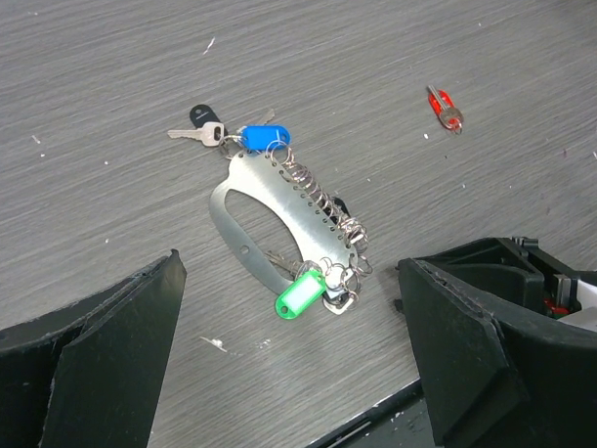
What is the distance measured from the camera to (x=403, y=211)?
357mm

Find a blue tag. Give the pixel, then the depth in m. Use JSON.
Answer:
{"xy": [264, 136], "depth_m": 0.351}

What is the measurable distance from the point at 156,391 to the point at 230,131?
28.2cm

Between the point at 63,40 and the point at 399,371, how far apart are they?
17.43 inches

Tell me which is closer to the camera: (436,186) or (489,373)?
(489,373)

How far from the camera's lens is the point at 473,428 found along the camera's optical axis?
9.2cm

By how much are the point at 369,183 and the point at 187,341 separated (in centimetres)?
21.2

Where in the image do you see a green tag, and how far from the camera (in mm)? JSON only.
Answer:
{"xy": [299, 294], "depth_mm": 316}

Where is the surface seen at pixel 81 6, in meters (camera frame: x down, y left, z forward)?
(-0.225, 0.224, 0.393)

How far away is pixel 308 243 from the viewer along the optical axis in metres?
0.334

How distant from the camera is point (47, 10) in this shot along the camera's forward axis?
388 millimetres

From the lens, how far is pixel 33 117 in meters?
0.351

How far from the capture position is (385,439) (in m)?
0.295

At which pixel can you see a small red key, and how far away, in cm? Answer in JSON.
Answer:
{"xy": [444, 107], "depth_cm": 39.3}

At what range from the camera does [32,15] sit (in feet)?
1.261

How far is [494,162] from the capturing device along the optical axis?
382mm

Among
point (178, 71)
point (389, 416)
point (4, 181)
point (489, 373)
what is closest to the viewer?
point (489, 373)

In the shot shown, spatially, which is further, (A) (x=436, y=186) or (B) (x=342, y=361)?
(A) (x=436, y=186)

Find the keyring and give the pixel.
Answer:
(283,205)

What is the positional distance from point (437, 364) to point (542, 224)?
322 millimetres

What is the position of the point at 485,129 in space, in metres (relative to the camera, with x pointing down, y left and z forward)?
(-0.098, -0.194, 0.394)
